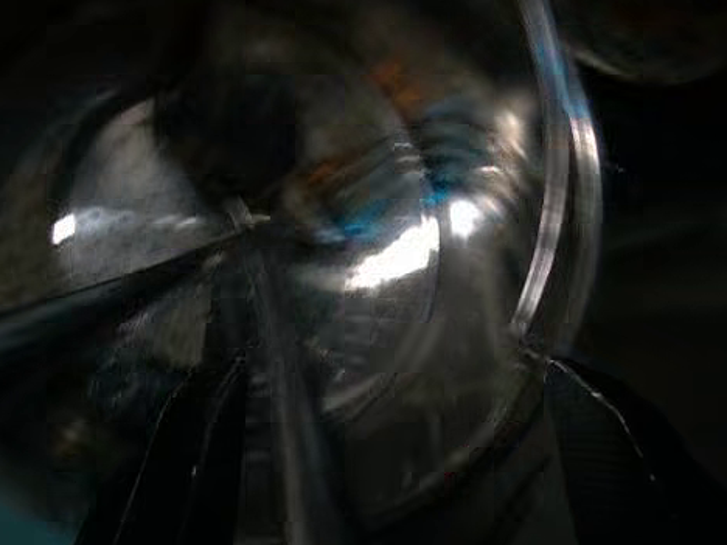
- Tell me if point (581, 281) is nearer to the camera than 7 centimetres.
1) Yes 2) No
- 2)
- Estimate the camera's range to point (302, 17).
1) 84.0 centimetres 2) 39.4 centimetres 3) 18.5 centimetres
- 3)
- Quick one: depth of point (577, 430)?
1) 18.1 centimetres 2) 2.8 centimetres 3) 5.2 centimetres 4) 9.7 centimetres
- 4)
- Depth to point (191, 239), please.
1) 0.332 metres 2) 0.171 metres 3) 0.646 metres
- 2)
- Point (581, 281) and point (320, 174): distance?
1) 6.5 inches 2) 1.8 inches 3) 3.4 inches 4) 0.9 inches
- 3)
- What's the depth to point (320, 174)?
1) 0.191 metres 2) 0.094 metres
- 1)
